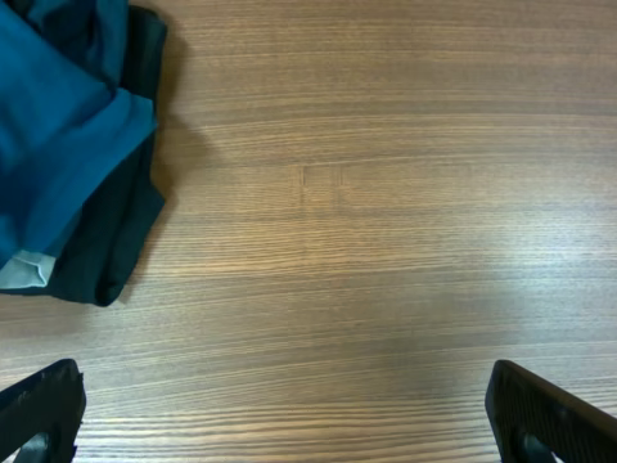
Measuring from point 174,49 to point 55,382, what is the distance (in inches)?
14.61

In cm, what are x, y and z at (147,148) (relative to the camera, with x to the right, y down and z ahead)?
(-13.8, -7.1, 35.0)

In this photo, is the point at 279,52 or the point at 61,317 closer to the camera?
the point at 61,317

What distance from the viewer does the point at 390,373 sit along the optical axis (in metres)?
0.399

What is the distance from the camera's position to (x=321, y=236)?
1.299 ft

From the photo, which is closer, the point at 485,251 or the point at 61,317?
the point at 61,317

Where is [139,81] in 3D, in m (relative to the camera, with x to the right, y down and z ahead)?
(-0.140, -0.124, 0.336)

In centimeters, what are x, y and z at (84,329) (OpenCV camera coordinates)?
(-19.8, 8.7, 35.7)

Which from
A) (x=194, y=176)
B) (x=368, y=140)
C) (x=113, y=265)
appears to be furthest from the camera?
(x=368, y=140)

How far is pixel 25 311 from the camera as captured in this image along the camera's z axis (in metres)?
0.350

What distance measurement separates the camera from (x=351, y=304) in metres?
0.397

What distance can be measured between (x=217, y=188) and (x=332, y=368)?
0.198m

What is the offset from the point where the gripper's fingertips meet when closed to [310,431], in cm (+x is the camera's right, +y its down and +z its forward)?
(0.7, 15.1, 28.9)

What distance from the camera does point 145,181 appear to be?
345 mm

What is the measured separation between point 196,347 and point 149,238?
107mm

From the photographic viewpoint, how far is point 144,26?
0.338 meters

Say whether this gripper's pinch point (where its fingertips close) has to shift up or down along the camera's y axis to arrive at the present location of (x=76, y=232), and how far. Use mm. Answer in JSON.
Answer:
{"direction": "up", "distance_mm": 33}

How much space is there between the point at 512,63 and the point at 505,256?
19.9cm

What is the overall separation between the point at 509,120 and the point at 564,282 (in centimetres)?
17.4

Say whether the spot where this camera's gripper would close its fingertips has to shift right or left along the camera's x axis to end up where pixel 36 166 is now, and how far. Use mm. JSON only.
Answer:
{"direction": "left", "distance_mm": 158}

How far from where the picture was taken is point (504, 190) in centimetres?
42.8

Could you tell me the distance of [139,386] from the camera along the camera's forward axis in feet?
1.188

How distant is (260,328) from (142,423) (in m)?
0.133

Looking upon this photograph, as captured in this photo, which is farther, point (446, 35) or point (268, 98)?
point (446, 35)

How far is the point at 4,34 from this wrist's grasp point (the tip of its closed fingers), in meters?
0.257

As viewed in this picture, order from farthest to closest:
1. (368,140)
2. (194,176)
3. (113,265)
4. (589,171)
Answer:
1. (589,171)
2. (368,140)
3. (194,176)
4. (113,265)

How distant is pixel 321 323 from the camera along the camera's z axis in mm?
391
